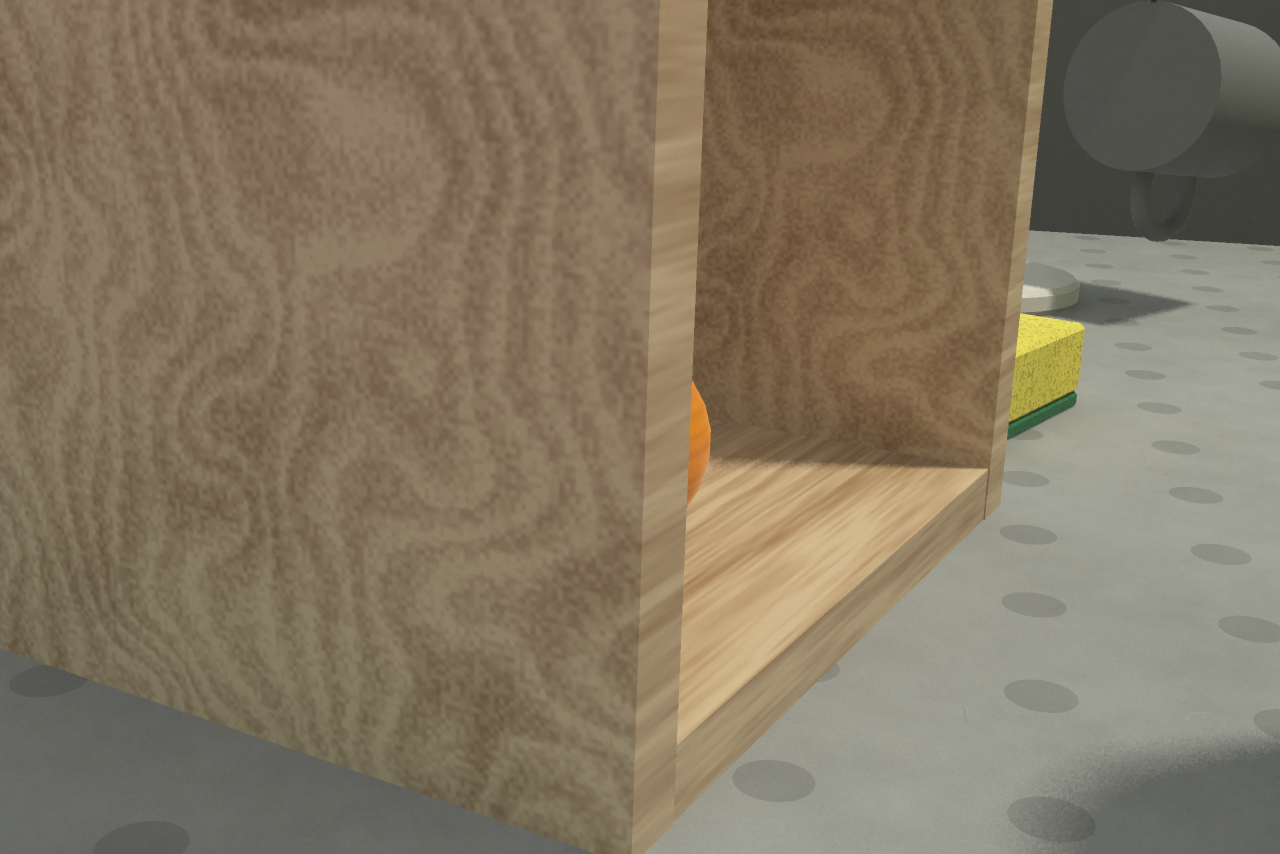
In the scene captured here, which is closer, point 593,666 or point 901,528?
point 593,666

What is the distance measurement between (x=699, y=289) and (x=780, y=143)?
60 millimetres

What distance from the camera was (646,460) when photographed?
272 millimetres

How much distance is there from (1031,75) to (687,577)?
193 mm

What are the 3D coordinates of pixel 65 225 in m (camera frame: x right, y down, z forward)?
(-0.128, -0.045, 0.332)

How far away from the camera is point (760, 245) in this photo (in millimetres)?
513

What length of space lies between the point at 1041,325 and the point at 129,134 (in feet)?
1.355

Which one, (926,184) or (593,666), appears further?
(926,184)

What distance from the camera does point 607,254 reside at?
265 mm

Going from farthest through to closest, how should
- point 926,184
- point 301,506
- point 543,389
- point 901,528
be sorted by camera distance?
point 926,184 > point 901,528 > point 301,506 > point 543,389

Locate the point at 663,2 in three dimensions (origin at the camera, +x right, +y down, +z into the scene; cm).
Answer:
(0.4, -7.1, 25.0)

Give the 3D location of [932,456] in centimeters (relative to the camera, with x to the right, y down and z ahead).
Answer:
(9.8, 1.0, 50.0)

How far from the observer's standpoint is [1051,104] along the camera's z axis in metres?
1.083

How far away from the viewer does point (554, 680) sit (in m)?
0.294

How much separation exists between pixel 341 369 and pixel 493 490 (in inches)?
1.64

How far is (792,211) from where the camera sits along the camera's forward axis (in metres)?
0.504

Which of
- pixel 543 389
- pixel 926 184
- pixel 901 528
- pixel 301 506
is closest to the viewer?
pixel 543 389

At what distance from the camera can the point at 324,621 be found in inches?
12.66

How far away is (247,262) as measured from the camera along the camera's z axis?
308mm

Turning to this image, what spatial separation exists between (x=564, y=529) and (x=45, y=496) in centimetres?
14.8

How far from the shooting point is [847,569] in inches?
15.85

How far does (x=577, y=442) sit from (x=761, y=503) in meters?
0.182
